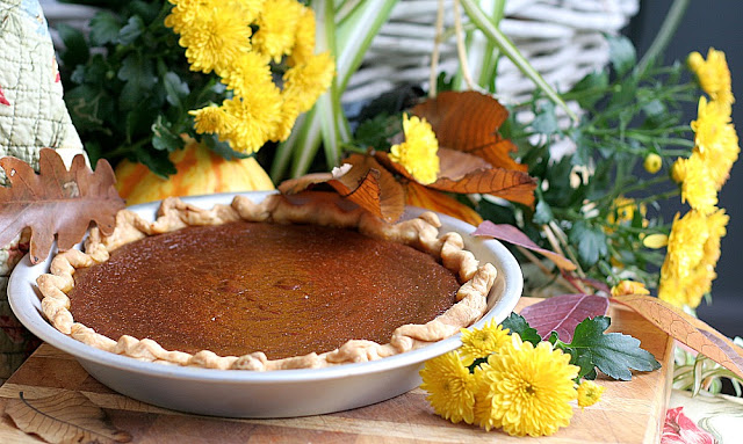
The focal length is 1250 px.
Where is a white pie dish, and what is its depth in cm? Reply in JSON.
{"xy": [262, 384], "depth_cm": 55.9}
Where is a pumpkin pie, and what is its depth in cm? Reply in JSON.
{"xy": [267, 283], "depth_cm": 66.1}
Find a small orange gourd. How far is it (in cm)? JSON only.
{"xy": [190, 176], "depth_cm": 77.9}
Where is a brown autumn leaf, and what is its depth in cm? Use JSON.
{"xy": [473, 176], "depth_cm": 73.3}
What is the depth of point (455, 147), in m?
0.797
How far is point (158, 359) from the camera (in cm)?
57.6
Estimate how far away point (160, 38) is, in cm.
75.4
